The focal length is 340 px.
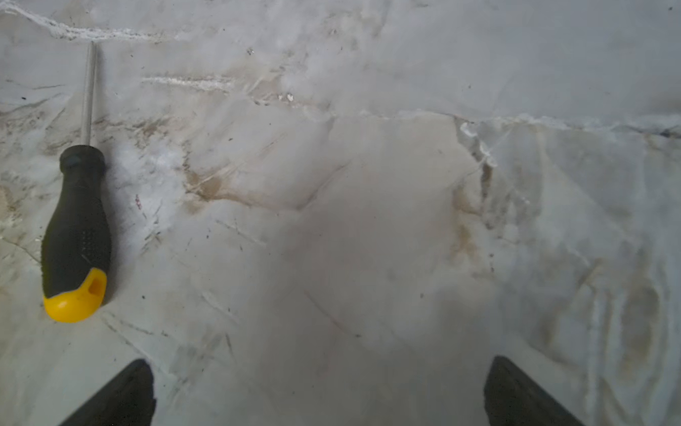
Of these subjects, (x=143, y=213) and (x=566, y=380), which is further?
(x=143, y=213)

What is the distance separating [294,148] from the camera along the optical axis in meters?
0.174

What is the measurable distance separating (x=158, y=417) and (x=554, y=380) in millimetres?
152

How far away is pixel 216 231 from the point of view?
0.166 m

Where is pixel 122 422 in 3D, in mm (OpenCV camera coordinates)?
(-51, 45, 81)

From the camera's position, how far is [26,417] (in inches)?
5.99

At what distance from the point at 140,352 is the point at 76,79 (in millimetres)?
187

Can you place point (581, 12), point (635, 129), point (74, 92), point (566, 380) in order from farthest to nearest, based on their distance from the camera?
1. point (74, 92)
2. point (581, 12)
3. point (635, 129)
4. point (566, 380)

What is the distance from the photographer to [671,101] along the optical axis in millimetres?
152

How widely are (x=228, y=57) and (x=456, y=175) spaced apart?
15.1 cm

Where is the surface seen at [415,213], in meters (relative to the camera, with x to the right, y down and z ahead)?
(0.033, -0.001, 0.154)

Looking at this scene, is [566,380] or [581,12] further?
[581,12]

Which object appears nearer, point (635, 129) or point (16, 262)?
point (635, 129)

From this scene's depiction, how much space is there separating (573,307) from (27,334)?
0.796 feet

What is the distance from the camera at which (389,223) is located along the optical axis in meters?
0.154

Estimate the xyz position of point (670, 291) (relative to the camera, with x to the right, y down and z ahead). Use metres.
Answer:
(0.116, 0.025, 0.131)

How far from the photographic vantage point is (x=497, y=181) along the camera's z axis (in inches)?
6.01

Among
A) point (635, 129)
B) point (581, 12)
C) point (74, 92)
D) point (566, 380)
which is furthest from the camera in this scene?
point (74, 92)

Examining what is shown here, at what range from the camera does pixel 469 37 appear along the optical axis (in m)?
0.179

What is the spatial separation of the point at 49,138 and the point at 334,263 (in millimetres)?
204

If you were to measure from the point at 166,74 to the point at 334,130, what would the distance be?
4.85 inches

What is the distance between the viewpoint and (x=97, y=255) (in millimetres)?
155

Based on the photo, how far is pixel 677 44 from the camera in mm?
160
